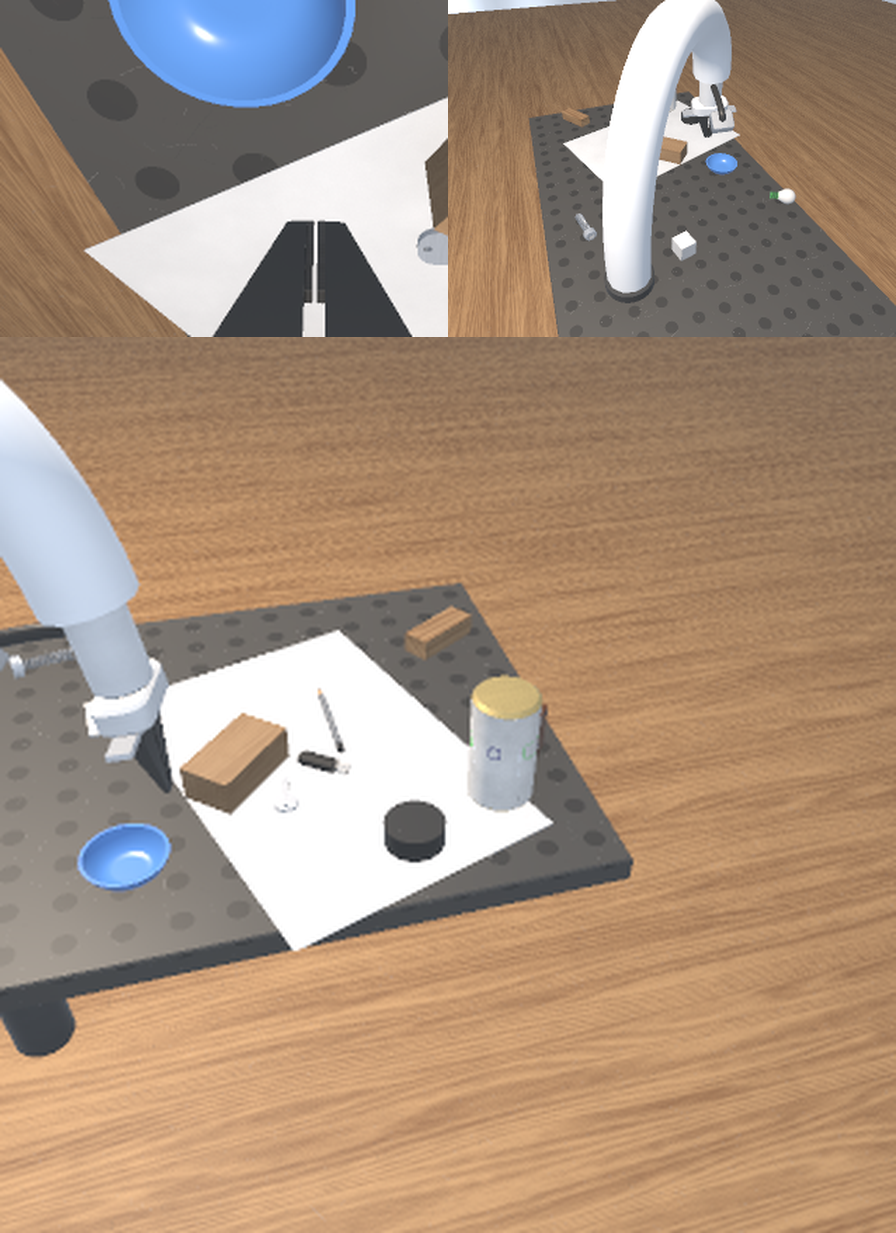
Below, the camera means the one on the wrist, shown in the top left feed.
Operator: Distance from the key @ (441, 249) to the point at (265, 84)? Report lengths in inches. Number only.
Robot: 5.1
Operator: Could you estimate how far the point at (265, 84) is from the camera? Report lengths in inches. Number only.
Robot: 7.9
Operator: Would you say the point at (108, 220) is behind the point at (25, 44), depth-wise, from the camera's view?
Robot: Yes
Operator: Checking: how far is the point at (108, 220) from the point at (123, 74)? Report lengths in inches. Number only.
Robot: 42.3
